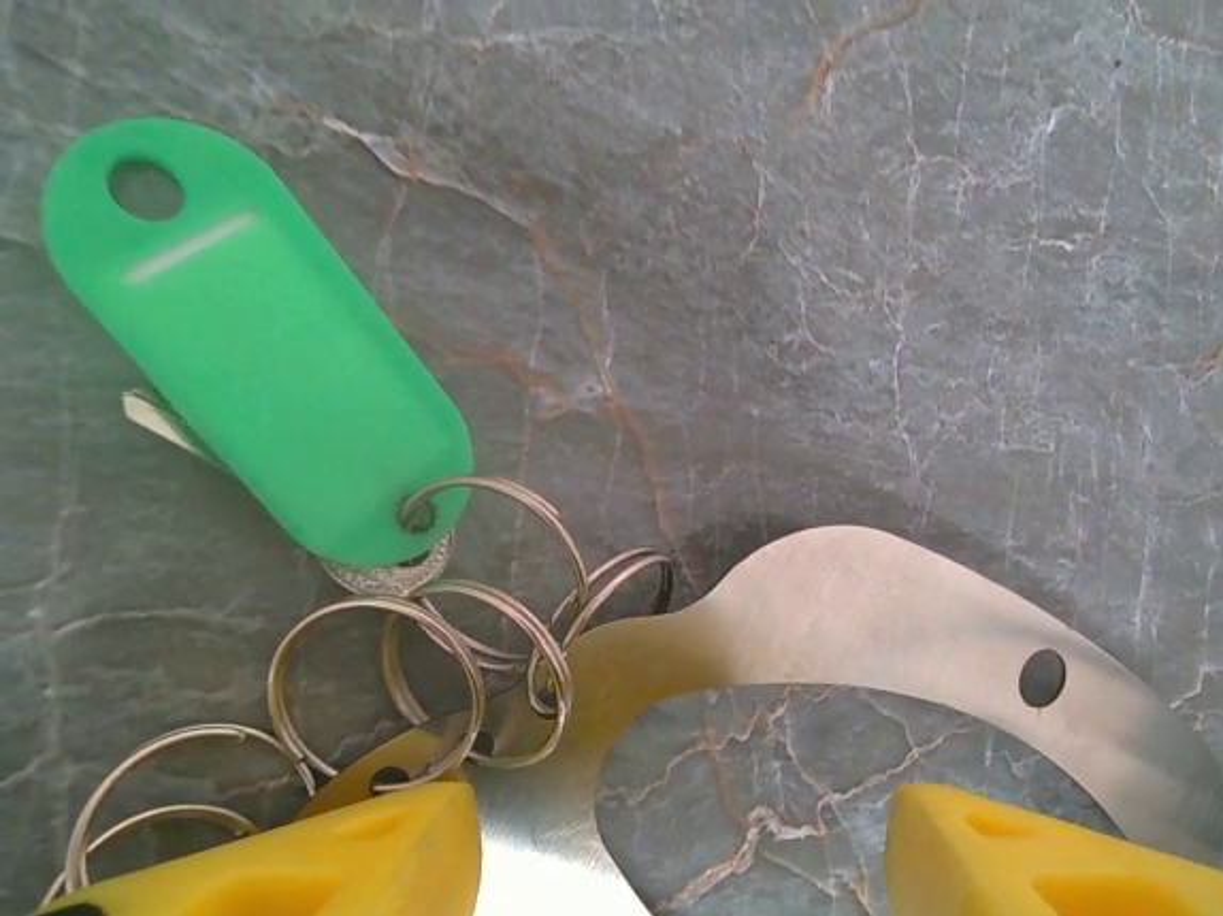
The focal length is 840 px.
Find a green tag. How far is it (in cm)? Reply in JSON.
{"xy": [243, 318], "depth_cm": 7.8}
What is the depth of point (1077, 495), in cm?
14.6
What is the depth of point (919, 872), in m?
0.084
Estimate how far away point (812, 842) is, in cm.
12.5
